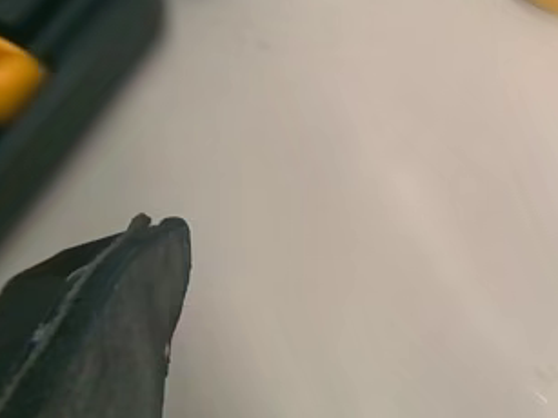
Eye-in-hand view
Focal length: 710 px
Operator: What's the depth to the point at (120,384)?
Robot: Approximately 0.076 metres.
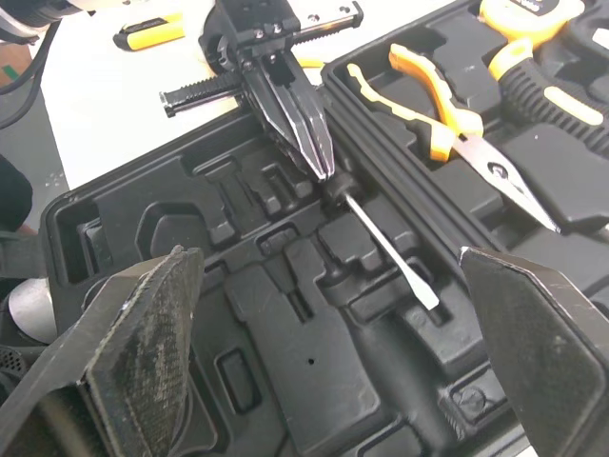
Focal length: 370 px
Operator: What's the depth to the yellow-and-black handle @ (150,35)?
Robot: Approximately 0.341 metres.
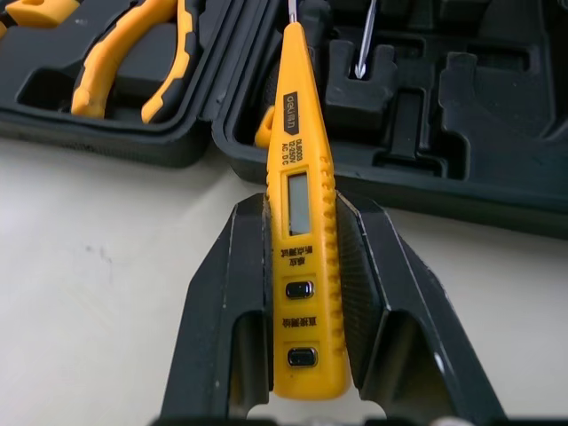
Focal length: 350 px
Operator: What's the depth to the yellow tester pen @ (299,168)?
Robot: Approximately 0.095 metres.
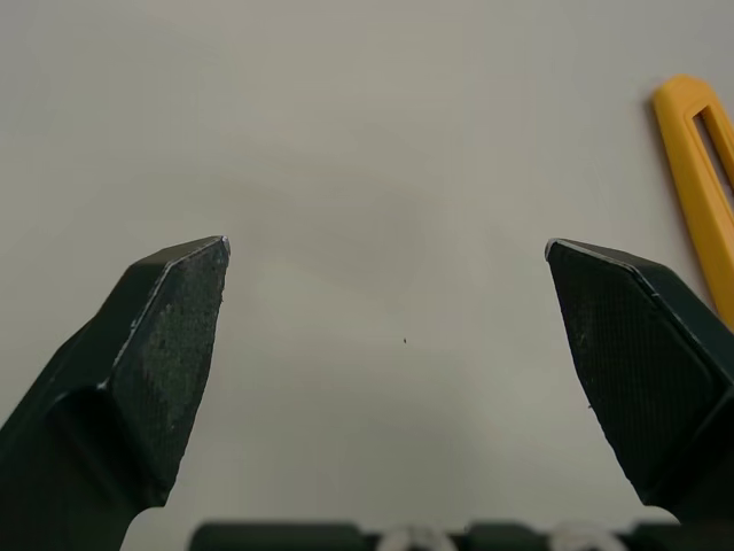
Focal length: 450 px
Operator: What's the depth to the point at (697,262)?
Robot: Approximately 0.159 metres.
